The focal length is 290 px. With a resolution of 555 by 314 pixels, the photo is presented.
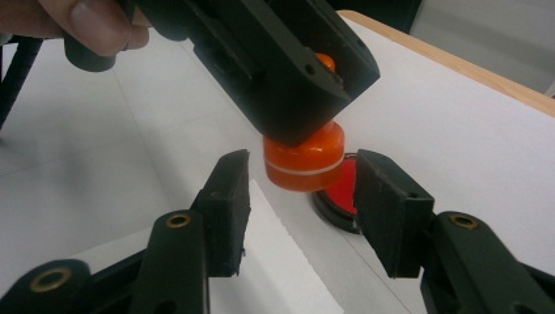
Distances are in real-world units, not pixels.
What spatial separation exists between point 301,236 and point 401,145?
0.442 feet

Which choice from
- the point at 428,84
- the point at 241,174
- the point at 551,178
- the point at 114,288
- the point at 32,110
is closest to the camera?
the point at 114,288

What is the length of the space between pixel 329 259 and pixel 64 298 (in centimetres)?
15.0

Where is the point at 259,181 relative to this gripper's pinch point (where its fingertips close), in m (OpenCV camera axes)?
(-0.022, 0.013, 0.109)

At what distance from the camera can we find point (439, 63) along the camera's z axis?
1.381ft

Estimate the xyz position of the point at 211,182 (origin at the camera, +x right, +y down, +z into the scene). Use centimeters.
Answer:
(-1.9, 0.8, 8.3)

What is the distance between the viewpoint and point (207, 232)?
7.3 cm

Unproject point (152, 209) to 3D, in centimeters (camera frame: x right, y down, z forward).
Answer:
(-8.7, 3.7, 19.8)

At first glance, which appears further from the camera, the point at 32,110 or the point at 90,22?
the point at 32,110

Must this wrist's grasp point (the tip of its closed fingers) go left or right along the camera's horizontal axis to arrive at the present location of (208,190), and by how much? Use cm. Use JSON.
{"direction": "left", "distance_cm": 2.7}

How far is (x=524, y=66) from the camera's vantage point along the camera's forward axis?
1.288m

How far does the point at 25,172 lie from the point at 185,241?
23.1 centimetres

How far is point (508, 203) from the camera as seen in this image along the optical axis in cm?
21.6

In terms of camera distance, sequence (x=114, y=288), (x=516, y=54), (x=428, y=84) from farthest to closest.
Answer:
(x=516, y=54) → (x=428, y=84) → (x=114, y=288)

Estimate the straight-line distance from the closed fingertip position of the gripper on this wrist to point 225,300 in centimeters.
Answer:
9.3

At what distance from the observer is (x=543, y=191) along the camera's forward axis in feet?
0.740

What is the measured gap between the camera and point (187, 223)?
69 millimetres

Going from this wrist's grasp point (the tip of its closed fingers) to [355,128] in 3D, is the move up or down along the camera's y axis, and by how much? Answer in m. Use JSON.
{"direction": "up", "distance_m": 0.033}

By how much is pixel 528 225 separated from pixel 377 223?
0.625 ft

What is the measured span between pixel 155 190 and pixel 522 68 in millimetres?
1688

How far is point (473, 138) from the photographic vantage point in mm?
271

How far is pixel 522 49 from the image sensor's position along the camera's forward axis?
4.172 ft

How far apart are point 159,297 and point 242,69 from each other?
8.0cm

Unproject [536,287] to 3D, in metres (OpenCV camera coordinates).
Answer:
(0.046, 0.023, 0.051)

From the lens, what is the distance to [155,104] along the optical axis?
291 mm

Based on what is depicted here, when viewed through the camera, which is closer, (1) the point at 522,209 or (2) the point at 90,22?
(2) the point at 90,22
